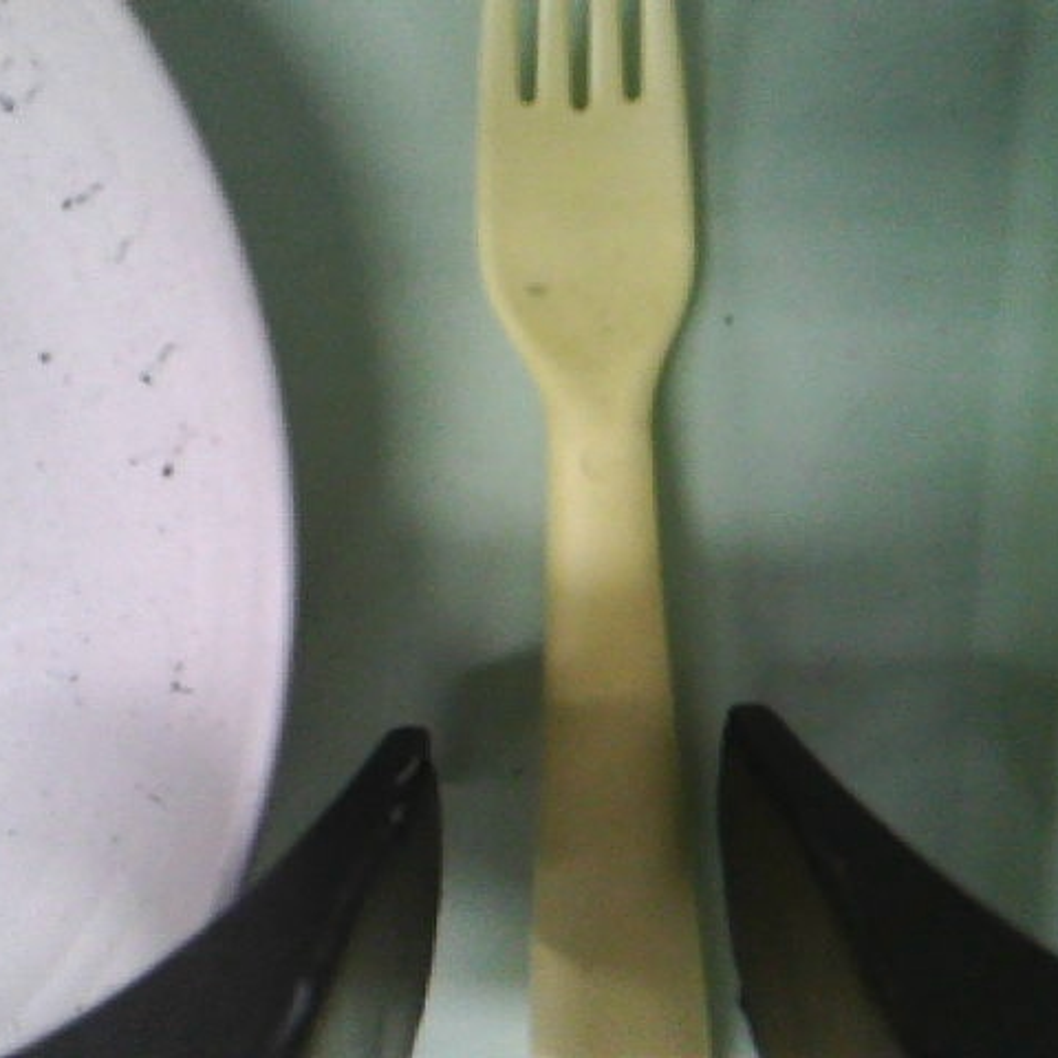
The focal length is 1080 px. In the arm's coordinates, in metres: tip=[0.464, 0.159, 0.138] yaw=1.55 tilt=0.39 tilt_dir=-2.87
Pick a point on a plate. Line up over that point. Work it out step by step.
Plate: pixel (82, 483)
Where the gripper would land: (601, 789)
Error right in the picture ≈ -0.061 m
Error up in the picture ≈ 0.036 m
Picture right, in the arm's axes = (cos(yaw), sin(yaw)) = (cos(1.55), sin(1.55)) = (0.021, 1.000)
Picture up, in the arm's axes = (-sin(yaw), cos(yaw)) = (-1.000, 0.021)
Move = error right × picture right + error up × picture up = -0.061 × (0.021, 1.000) + 0.036 × (-1.000, 0.021) = (-0.037, -0.060) m
New position = tip + move = (0.464, 0.159) + (-0.037, -0.060) = (0.427, 0.099) m
Distance to move = √((-0.037)² + (-0.060)²) = 0.070 m
Already lined up (within 0.02 m)? 0.070 ≥ 0.02, so no
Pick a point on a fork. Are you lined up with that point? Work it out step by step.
Fork: pixel (583, 166)
Where the gripper would land: (601, 789)
Error right in the picture ≈ 0.000 m
Error up in the picture ≈ 0.070 m
Picture right, in the arm's axes = (cos(yaw), sin(yaw)) = (cos(1.55), sin(1.55)) = (0.021, 1.000)
Picture up, in the arm's axes = (-sin(yaw), cos(yaw)) = (-1.000, 0.021)
Move = error right × picture right + error up × picture up = 0.000 × (0.021, 1.000) + 0.070 × (-1.000, 0.021) = (-0.070, 0.001) m
New position = tip + move = (0.464, 0.159) + (-0.070, 0.001) = (0.394, 0.160) m
Distance to move = √((-0.070)² + 0.001²) = 0.070 m
Lined up (within 0.02 m)? 0.070 ≥ 0.02, so no
